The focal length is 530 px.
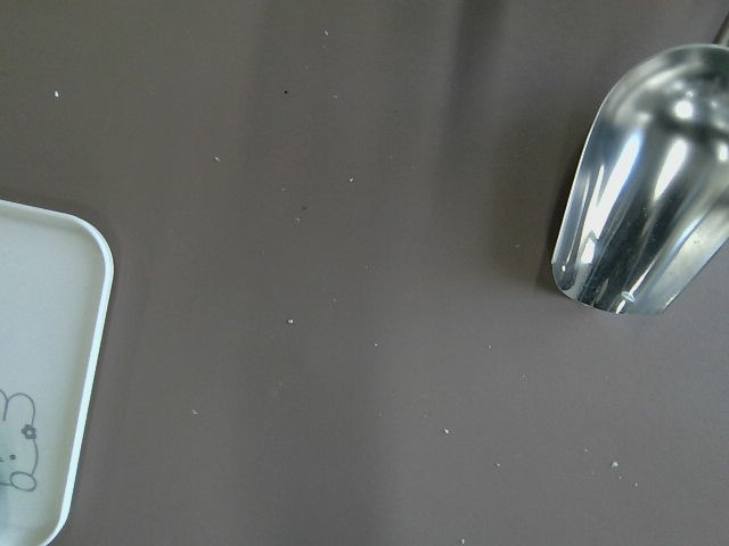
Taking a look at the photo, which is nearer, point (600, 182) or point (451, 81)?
point (600, 182)

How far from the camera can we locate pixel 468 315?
32.3 centimetres

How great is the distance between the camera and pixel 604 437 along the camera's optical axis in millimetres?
319

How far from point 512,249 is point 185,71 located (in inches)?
9.18

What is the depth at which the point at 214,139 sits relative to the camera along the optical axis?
0.33 m

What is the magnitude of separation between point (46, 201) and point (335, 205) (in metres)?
0.19

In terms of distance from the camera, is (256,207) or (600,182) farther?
(256,207)

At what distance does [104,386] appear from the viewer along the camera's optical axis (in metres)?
0.34

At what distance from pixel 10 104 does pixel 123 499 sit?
26.8cm

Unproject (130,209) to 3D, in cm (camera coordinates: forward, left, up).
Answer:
(33.7, 15.1, 3.9)

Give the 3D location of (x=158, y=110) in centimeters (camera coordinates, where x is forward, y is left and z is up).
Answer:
(33.4, 13.2, 10.2)

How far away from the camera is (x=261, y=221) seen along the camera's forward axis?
0.33 m

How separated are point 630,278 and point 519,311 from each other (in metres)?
0.06

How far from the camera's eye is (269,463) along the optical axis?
0.33 meters

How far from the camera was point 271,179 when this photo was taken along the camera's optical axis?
0.33 meters

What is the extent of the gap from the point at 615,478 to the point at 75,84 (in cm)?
41.9

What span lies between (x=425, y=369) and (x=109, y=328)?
20.4 centimetres

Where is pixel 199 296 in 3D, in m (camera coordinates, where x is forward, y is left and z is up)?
(0.335, 0.106, -0.016)

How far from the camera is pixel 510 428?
32.3 centimetres

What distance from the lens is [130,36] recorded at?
335mm

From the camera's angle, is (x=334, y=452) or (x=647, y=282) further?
(x=334, y=452)
